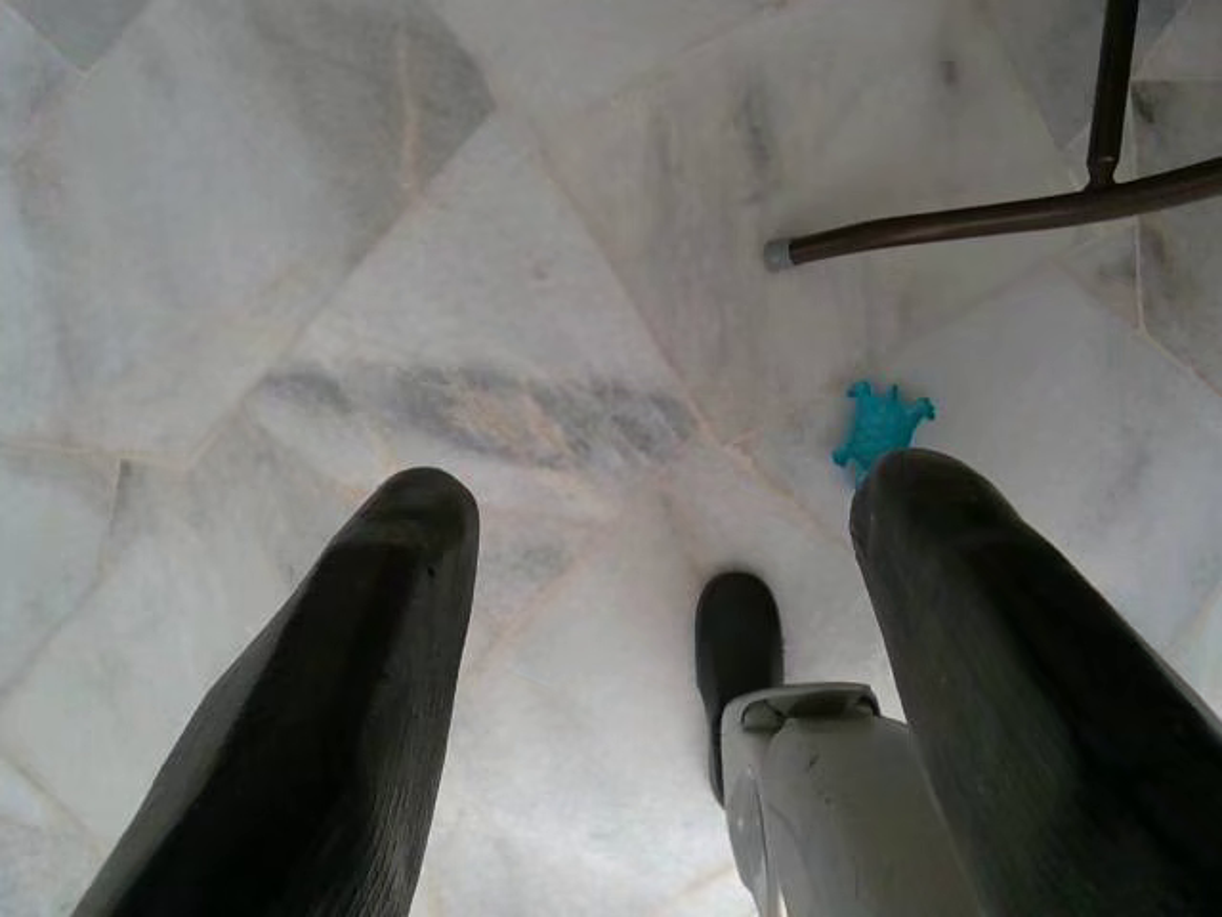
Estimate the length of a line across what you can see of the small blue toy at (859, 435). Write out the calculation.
Actual span: about 7.2 cm
Opposite edges: (835, 460), (899, 397)
Span in pixels = sqrt((899 - 835)^2 + (460 - 397)^2) = 90 px
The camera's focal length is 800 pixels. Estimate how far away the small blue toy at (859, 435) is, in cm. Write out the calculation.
Distance from the camera = focal length * actual span / span in pixels = 800 * 7.2 / 90 = 64.0 cm
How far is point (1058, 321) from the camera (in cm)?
65.6
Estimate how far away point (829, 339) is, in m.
0.662
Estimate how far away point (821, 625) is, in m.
0.652
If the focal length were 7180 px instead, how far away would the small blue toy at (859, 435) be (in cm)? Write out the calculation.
Distance from the camera = focal length * actual span / span in pixels = 7180 * 7.2 / 90 = 574.4 cm
